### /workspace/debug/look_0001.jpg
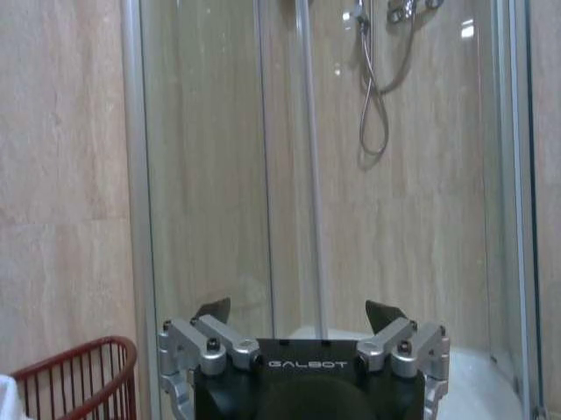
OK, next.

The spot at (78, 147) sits 61 centimeters from the camera.
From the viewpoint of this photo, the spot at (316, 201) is 134 centimeters away.
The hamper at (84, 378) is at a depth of 59 centimeters.
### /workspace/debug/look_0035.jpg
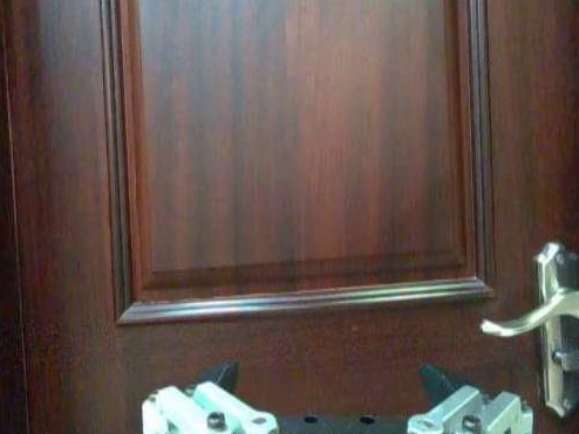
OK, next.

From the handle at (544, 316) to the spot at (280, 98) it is 33 centimeters.
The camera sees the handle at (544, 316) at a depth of 36 centimeters.
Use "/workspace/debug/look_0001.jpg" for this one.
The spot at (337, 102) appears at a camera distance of 130 centimeters.
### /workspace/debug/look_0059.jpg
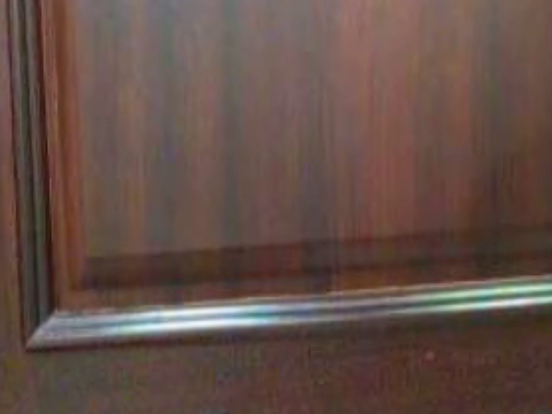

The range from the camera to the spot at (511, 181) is 42 centimeters.
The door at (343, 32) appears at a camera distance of 44 centimeters.
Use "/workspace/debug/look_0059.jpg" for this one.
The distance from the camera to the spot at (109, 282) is 46 centimeters.
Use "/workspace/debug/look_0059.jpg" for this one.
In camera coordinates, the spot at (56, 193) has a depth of 47 centimeters.
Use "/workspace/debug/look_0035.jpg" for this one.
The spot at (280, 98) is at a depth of 45 centimeters.
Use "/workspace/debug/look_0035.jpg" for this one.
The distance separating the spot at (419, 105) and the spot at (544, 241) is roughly 18 centimeters.
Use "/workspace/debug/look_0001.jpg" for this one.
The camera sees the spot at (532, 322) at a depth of 67 centimeters.
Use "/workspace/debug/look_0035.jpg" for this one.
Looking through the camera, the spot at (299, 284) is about 44 centimeters away.
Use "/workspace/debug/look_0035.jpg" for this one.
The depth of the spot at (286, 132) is 45 centimeters.
